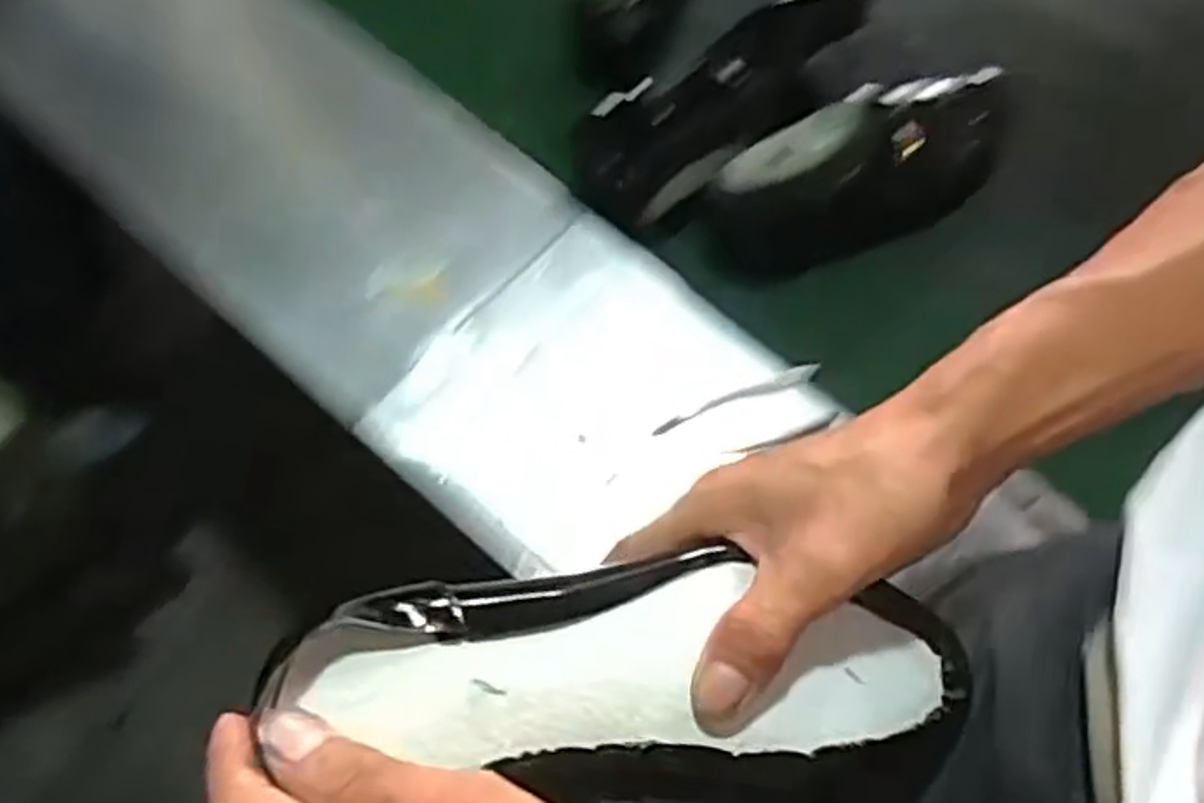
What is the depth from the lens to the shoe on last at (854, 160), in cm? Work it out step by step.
Opposite edges: (704, 233), (1009, 111)
True size across the line of sight ≈ 24.2 cm
Size in the image = √((1009 - 704)² + (233 - 111)²) = 328 px
Focal length ≈ 1010 px
Distance = focal length × true size / size in the image = 1010 × 24.2 / 328 = 74.5 cm
